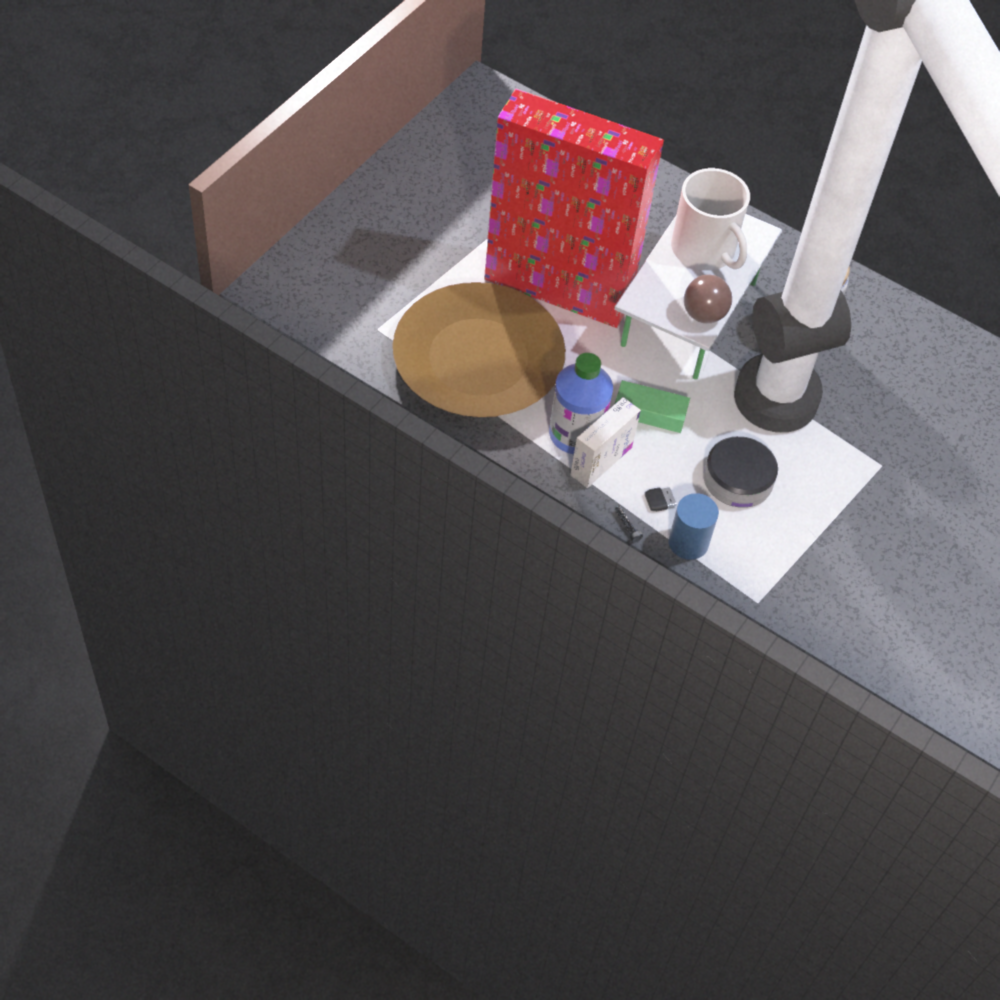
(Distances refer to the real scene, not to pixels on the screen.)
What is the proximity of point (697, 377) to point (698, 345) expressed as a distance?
0.08 metres

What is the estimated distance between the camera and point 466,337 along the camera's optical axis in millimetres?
2108

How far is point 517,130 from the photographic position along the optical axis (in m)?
1.94

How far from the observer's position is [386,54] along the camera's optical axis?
2.17m

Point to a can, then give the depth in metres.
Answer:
[740, 471], 1.980 metres

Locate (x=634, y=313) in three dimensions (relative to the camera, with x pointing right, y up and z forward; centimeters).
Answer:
(16.3, 22.6, 203.5)

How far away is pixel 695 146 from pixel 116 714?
5.464 feet

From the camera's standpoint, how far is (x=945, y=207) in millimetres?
3338

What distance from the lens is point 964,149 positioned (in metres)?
3.44

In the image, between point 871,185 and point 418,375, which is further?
point 418,375

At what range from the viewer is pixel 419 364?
2071 millimetres

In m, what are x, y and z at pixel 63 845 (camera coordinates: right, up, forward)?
(-0.643, -0.509, 2.476)

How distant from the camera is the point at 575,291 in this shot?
2114mm

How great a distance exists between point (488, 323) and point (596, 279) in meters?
0.15

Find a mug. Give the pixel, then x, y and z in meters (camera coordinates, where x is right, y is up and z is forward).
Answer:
[708, 232], at (0.251, 0.323, 2.027)

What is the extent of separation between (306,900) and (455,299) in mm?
927

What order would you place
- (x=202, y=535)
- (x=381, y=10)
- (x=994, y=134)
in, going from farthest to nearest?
(x=381, y=10) → (x=202, y=535) → (x=994, y=134)

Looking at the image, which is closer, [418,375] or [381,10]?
[418,375]

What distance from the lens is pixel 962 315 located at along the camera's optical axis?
3180mm
